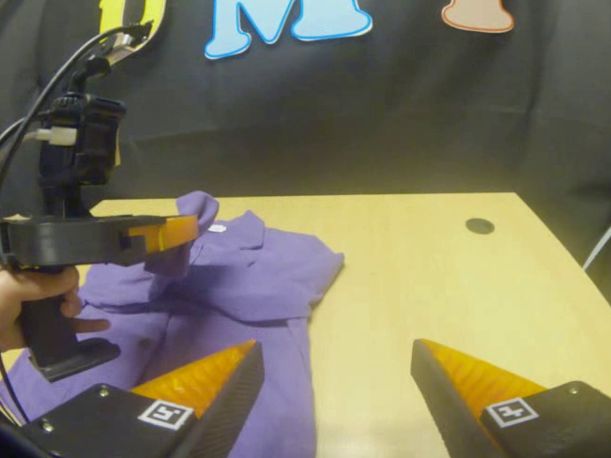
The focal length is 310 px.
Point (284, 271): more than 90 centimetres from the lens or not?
no

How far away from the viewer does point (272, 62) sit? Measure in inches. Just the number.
19.1

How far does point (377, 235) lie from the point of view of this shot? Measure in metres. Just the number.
0.469

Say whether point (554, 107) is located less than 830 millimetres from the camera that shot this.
yes

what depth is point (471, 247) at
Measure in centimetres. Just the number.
39.8

